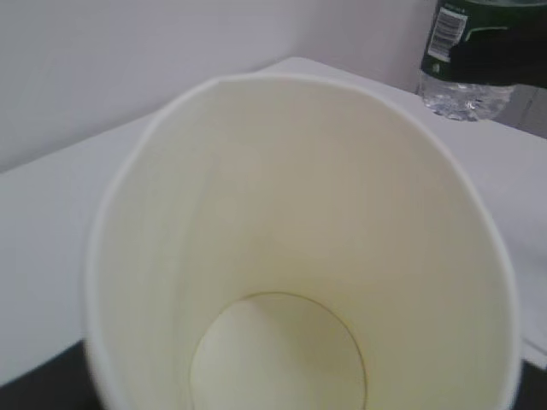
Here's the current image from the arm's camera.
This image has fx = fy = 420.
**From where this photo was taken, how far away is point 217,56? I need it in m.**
0.720 meters

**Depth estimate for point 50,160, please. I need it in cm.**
53.4 centimeters

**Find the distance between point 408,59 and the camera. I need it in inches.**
54.5 inches

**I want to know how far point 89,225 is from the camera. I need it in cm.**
44.6 centimeters

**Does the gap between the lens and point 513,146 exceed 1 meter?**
no

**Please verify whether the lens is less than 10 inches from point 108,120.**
no

